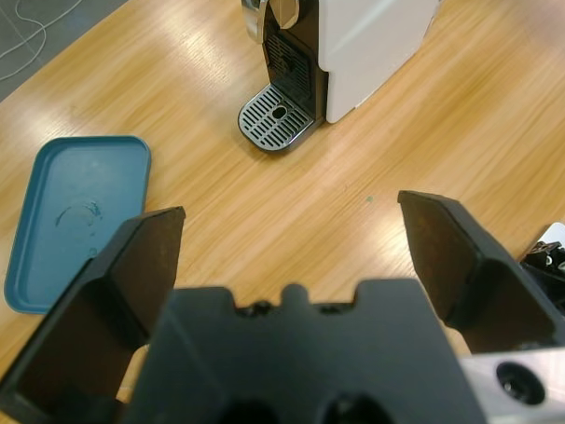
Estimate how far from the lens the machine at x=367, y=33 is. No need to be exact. Estimated at 27cm.
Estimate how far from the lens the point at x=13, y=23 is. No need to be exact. Estimated at 164cm.
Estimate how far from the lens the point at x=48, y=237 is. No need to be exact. Estimated at 37cm.
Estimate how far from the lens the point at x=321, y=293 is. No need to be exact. Estimated at 32cm.
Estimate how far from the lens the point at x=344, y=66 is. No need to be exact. Estimated at 29cm.
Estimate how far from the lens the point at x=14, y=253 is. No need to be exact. Estimated at 37cm.
